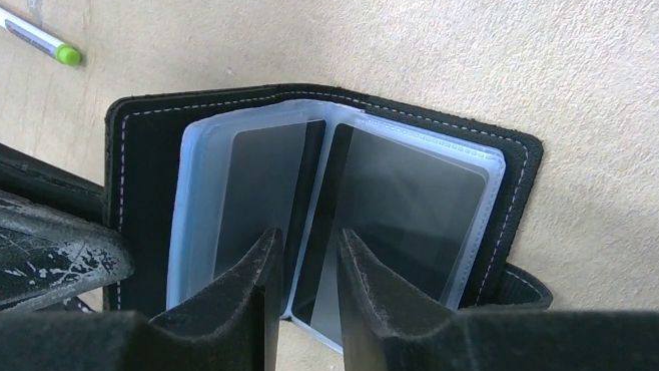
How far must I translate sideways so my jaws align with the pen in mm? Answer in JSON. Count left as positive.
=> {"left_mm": 144}
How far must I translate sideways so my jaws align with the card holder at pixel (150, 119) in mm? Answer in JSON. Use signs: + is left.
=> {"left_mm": 40}
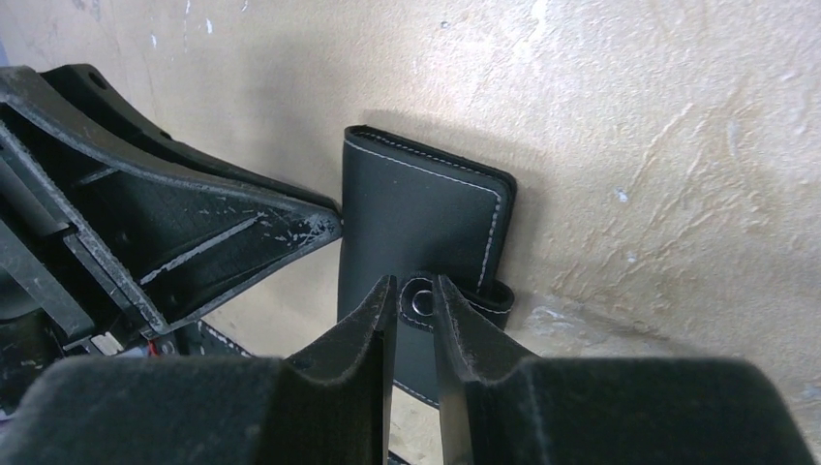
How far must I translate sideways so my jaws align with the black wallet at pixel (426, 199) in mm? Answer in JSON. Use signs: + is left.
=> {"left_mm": -4}
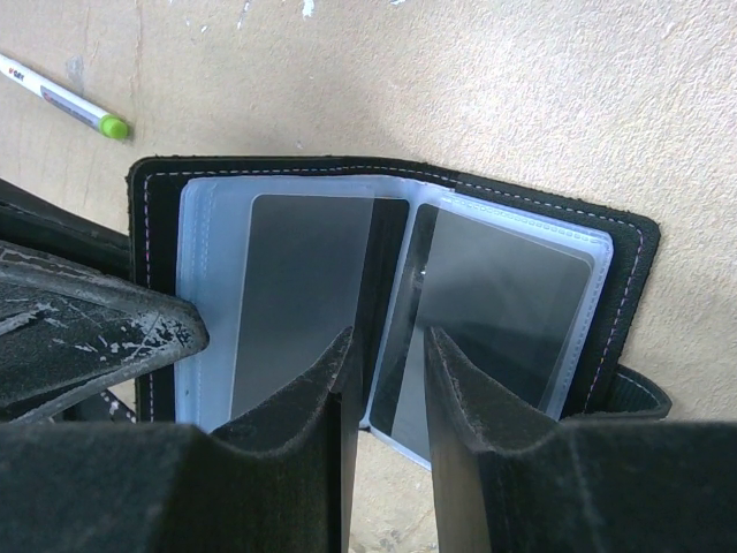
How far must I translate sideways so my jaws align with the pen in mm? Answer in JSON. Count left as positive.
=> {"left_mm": 141}
